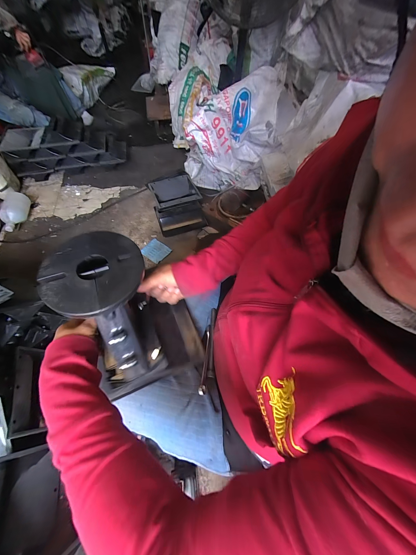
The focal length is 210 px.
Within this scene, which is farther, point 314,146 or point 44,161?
point 44,161

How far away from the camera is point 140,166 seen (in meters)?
1.48

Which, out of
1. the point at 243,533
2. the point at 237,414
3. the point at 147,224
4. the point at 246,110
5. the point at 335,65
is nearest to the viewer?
the point at 243,533

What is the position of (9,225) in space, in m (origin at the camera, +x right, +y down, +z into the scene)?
(-1.117, -0.295, 1.135)

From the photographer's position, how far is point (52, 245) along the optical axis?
1.14 meters

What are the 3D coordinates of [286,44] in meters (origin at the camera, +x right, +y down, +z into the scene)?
(0.232, -0.695, 0.610)

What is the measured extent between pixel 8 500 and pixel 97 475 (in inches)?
28.29

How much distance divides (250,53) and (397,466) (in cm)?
173.8

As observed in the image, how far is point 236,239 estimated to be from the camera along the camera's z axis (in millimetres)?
416

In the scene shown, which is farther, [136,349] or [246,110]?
[246,110]

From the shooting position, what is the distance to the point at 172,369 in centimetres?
39.0

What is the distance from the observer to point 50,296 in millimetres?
226

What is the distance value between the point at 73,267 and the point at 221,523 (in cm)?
26.7

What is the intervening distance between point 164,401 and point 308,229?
37.4 centimetres

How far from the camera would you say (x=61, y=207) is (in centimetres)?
128.1

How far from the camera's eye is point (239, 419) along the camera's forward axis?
34.1cm

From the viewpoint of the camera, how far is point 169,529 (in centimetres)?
17.6

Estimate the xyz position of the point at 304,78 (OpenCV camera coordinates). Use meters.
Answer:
(0.455, -0.942, 0.973)

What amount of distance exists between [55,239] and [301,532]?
142.6 centimetres

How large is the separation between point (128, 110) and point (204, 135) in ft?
5.54

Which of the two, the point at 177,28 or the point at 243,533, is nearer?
the point at 243,533

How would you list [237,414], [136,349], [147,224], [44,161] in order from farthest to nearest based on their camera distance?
[44,161] → [147,224] → [237,414] → [136,349]

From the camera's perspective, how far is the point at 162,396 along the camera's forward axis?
390mm
